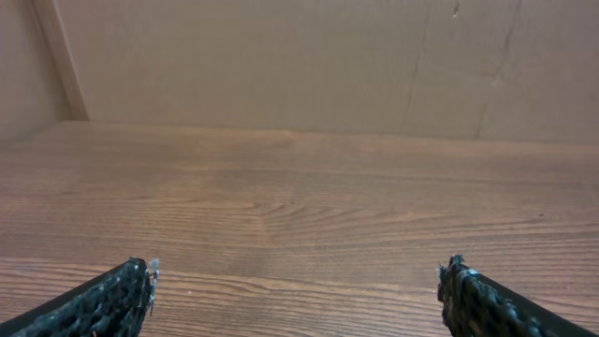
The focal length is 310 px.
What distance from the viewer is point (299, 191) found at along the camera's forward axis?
1.426ft

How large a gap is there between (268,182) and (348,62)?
10.87 inches

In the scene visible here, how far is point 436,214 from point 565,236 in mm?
147

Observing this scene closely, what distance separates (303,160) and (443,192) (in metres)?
0.220

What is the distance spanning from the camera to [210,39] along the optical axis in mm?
559

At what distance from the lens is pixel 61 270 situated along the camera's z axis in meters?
0.306

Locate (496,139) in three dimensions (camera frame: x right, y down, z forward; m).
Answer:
(0.388, -0.058, 0.599)

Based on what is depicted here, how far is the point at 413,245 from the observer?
344 mm

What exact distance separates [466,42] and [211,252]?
0.535m

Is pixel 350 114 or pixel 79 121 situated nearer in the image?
pixel 350 114

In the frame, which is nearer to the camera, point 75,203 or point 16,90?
point 75,203

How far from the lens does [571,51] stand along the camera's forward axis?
1.711ft

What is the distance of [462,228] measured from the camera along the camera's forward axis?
1.211 feet

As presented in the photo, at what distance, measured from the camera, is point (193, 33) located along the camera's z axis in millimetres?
556

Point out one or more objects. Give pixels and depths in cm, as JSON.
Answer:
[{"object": "brown board wall", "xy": [282, 56], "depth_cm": 56.4}]

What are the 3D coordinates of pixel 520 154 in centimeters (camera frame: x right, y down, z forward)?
(39.5, -2.6, 54.2)

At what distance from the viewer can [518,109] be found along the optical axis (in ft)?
1.890

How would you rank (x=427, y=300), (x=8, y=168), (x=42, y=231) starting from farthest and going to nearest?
(x=8, y=168), (x=42, y=231), (x=427, y=300)
